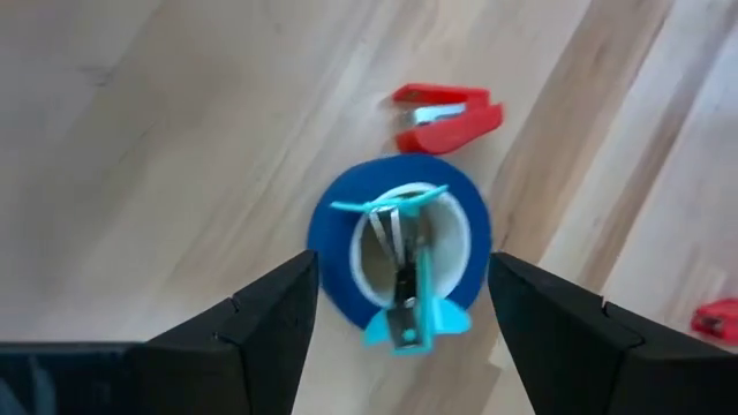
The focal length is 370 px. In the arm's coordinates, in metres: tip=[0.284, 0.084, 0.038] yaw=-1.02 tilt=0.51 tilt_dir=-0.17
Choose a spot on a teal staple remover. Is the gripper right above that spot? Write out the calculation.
Teal staple remover: at (404, 283)
Where the gripper would land: (378, 268)
Offset right in the image ≈ 0.005 m
Offset up in the image ≈ -0.004 m
Image right, in the arm's axes = (cos(yaw), sin(yaw)) = (cos(-1.02), sin(-1.02)) = (0.523, -0.852)
Image up, in the arm's axes = (-sin(yaw), cos(yaw)) = (0.852, 0.523)
Move = offset right * image right + offset up * image up = 0.005 * (0.523, -0.852) + (-0.004) * (0.852, 0.523) = (-0.001, -0.006) m
New position = tip + move = (0.284, 0.084) + (-0.001, -0.006) = (0.283, 0.078) m
Distance to move = sqrt((-0.001)^2 + (-0.006)^2) = 0.006 m
Lined up (within 0.02 m)? 0.006 < 0.02, so yes
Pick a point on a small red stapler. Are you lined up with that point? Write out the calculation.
Small red stapler: at (444, 115)
Where the gripper would land: (378, 268)
Offset right in the image ≈ 0.029 m
Offset up in the image ≈ 0.057 m
Image right, in the arm's axes = (cos(yaw), sin(yaw)) = (cos(-1.02), sin(-1.02)) = (0.523, -0.852)
Image up, in the arm's axes = (-sin(yaw), cos(yaw)) = (0.852, 0.523)
Move = offset right * image right + offset up * image up = 0.029 * (0.523, -0.852) + 0.057 * (0.852, 0.523) = (0.064, 0.005) m
New position = tip + move = (0.284, 0.084) + (0.064, 0.005) = (0.348, 0.089) m
Distance to move = sqrt(0.064^2 + 0.005^2) = 0.064 m
Lined up (within 0.02 m)? 0.064 >= 0.02, so no
